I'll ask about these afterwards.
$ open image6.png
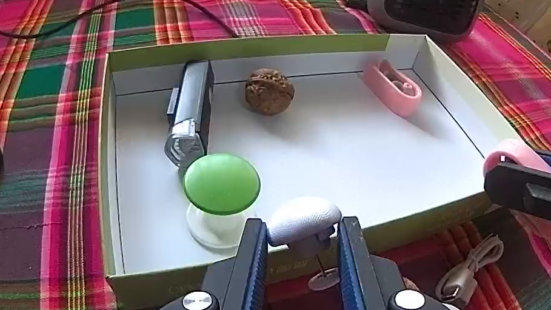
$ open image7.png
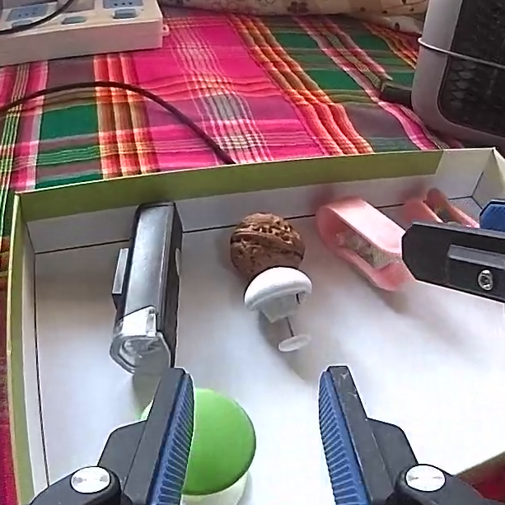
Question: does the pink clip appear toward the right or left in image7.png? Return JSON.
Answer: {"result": "right"}

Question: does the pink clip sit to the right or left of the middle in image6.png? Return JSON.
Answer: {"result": "right"}

